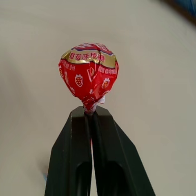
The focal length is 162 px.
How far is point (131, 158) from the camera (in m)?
0.063
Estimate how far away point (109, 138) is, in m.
0.068
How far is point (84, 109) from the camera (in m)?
0.085
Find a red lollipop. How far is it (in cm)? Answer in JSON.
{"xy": [89, 75], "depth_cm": 7.5}
